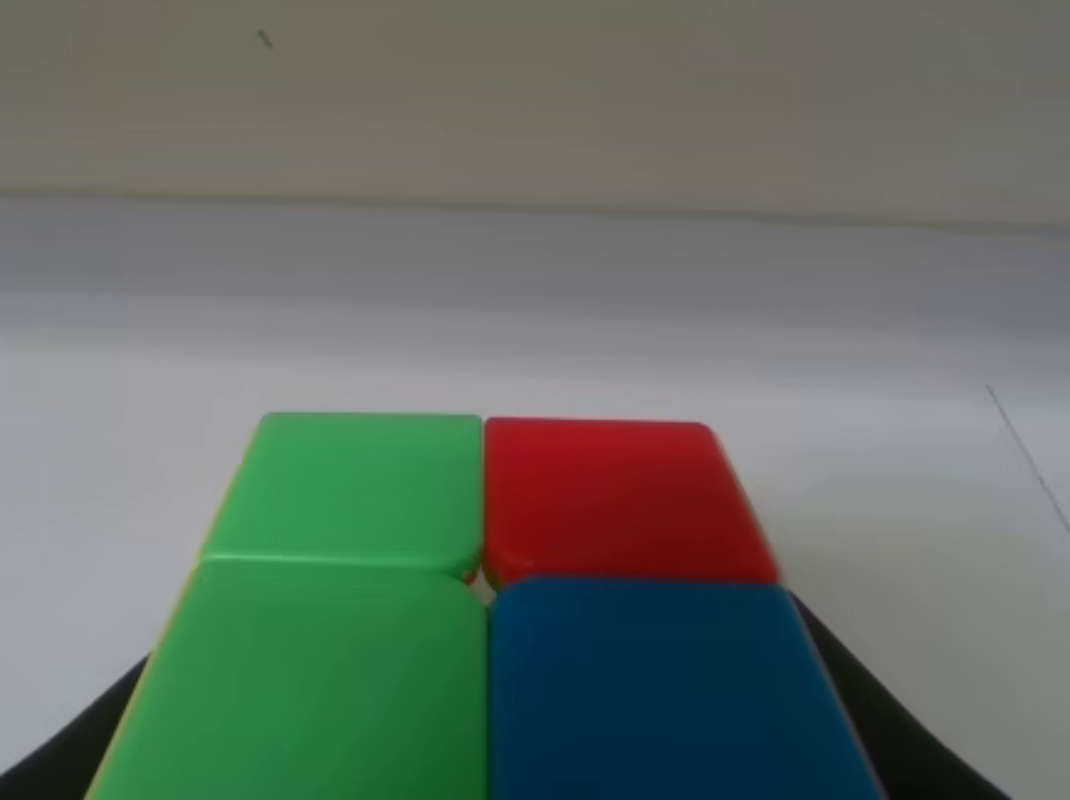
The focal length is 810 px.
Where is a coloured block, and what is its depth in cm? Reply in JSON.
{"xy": [663, 697], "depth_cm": 5.9}
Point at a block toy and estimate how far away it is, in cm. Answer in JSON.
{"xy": [317, 697], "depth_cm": 6.0}
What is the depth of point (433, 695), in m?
0.060
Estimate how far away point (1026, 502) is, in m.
0.153
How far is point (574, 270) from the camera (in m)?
0.209
